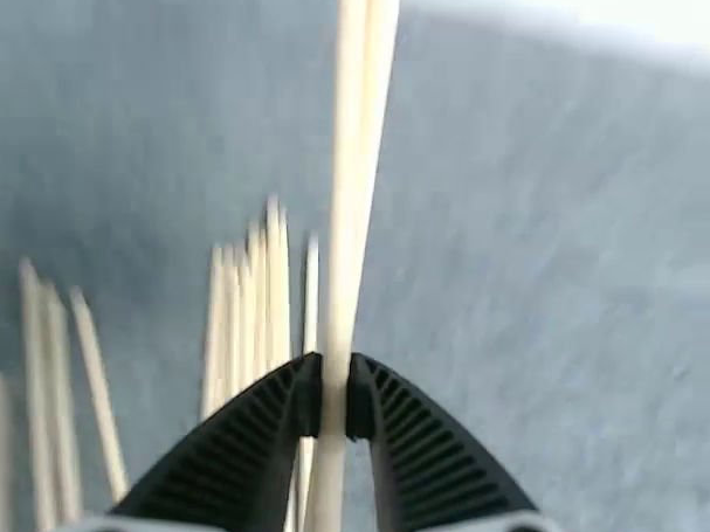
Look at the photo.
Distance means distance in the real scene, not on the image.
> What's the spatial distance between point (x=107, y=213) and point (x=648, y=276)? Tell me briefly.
The distance is about 314 mm.
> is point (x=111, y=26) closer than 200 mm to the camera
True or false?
false
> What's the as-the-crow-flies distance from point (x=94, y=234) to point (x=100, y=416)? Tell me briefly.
It's about 94 mm.
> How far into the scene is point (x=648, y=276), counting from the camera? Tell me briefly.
Around 316 mm.
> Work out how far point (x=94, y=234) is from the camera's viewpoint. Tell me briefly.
Somewhere near 284 mm.
